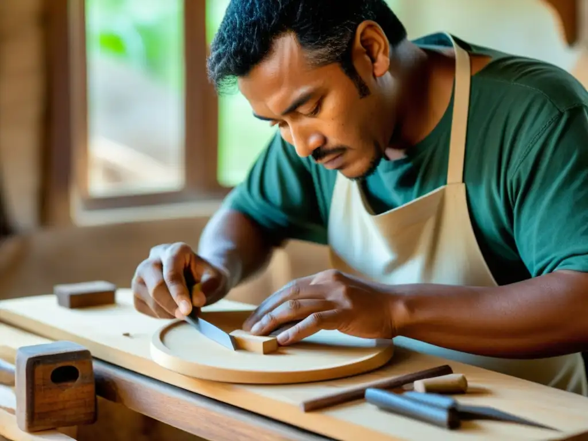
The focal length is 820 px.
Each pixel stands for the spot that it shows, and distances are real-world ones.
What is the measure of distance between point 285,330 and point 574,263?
50cm

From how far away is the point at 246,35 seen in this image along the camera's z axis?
4.94 feet

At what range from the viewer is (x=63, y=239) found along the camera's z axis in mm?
3020

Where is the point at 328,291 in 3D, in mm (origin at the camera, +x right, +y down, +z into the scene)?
(59, 120, 1387)

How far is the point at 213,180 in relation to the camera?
368cm

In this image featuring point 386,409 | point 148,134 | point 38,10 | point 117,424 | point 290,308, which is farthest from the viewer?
point 148,134

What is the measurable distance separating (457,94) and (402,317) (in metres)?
0.54

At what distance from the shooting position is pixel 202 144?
3.64m

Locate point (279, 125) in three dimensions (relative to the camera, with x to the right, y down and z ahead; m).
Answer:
(-0.03, -0.19, 1.62)

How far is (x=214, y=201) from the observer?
366cm

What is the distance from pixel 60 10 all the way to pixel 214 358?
198 centimetres

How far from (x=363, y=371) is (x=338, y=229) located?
2.44 feet

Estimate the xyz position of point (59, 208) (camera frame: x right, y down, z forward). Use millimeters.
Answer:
(-855, -45, 3002)

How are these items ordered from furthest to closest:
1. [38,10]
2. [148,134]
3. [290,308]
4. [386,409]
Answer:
[148,134] > [38,10] > [290,308] > [386,409]

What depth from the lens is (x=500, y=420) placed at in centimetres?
110

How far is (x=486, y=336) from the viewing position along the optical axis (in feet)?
4.56

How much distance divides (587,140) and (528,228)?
0.62 ft

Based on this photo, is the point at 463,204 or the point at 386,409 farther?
the point at 463,204

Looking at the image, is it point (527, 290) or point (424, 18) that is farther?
point (424, 18)

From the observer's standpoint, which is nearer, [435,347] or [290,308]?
[290,308]

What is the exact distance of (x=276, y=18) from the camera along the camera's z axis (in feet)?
4.93

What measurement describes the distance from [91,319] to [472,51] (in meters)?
0.98

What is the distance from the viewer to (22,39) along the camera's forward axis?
111 inches
